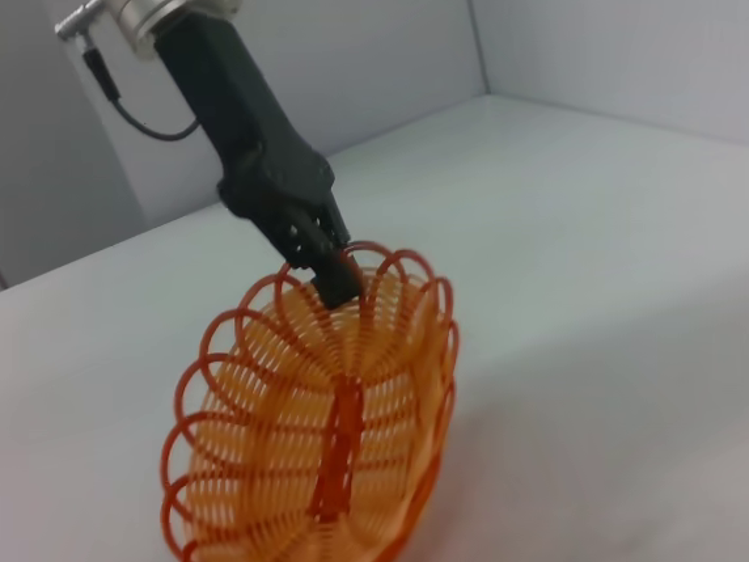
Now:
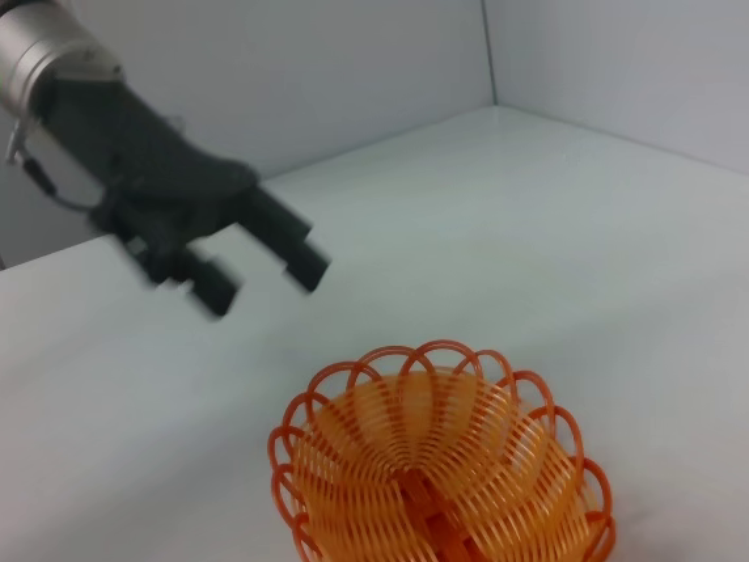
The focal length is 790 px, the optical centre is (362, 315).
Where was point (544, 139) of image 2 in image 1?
[538, 124]
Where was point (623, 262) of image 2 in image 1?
[625, 240]
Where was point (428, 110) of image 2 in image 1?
[421, 103]
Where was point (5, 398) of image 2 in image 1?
[12, 416]
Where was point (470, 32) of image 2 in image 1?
[458, 22]
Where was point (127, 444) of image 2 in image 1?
[135, 453]
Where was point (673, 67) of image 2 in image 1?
[664, 41]
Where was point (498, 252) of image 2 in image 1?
[497, 238]
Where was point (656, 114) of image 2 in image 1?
[650, 91]
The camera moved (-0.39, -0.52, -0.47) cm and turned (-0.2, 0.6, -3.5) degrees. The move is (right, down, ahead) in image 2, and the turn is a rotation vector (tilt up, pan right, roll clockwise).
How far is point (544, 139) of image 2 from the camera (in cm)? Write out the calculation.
Same point in image 1: (538, 124)
Lens distortion: small
Corrected for the turn = (538, 124) rotated by (0.2, -0.6, 3.5) degrees = (541, 132)
Shift in y = 132 − 139 = -7 px, too small to triangulate
Estimated depth ≈ 72.9 cm
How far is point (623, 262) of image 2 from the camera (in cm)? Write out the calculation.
Same point in image 1: (625, 240)
Lens distortion: small
Corrected for the turn = (625, 240) rotated by (0.2, -0.6, 3.5) degrees = (620, 253)
Shift in y = 253 − 262 = -9 px, too small to triangulate
Estimated depth ≈ 49.0 cm
